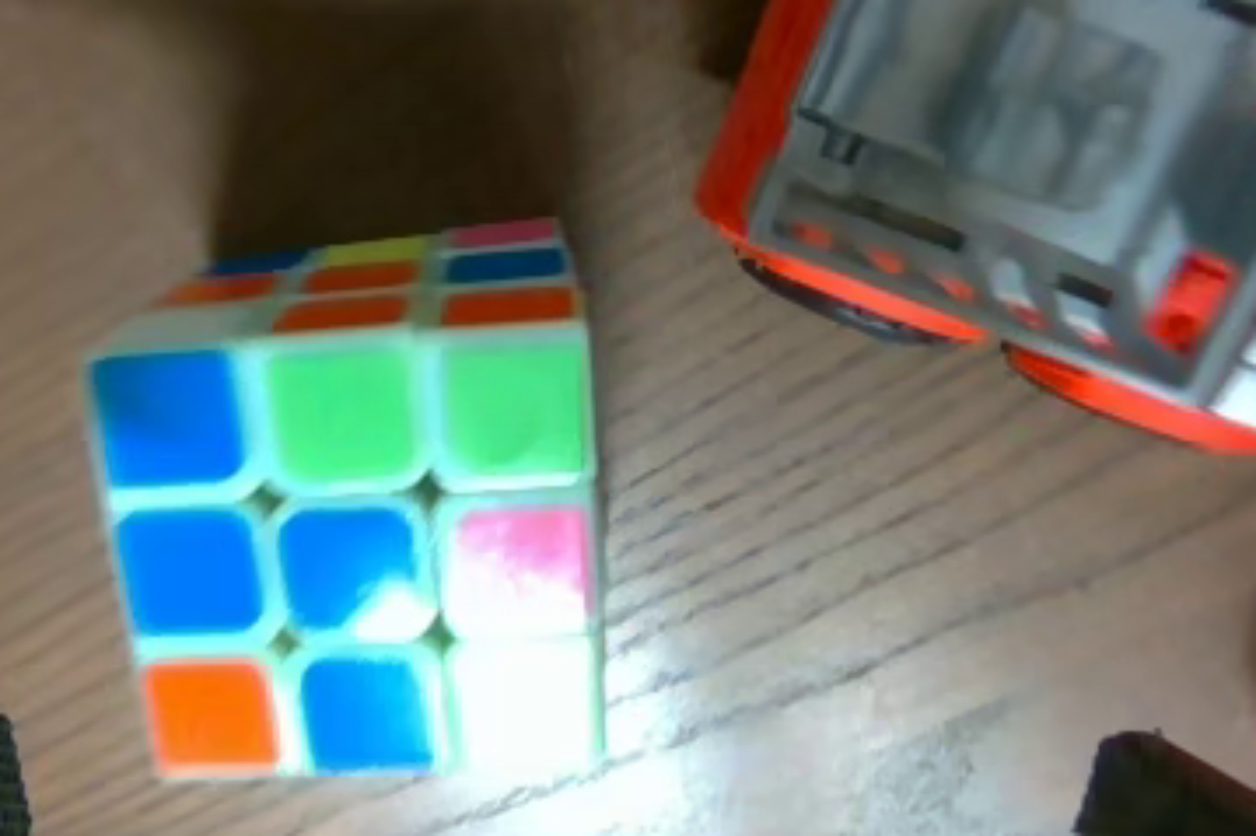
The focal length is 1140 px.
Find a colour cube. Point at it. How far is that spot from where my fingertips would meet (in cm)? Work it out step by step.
Where the fingertips would meet: at (540, 810), depth: about 9.5 cm
Colour cube: at (337, 400), depth: about 12.4 cm
Forward = object depth - fingertip depth = 12.4 - 9.5 = 2.9 cm
Right of the fingertips: about -2.2 cm
Down from the fingertips: about -3.4 cm
Total distance = sqrt(forward^2 + right^2 + down^2) = sqrt(2.9^2 + (-2.2)^2 + (-3.4)^2) = 5.0 cm
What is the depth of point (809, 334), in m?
0.18
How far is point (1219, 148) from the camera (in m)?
0.11
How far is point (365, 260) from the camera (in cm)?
15.9
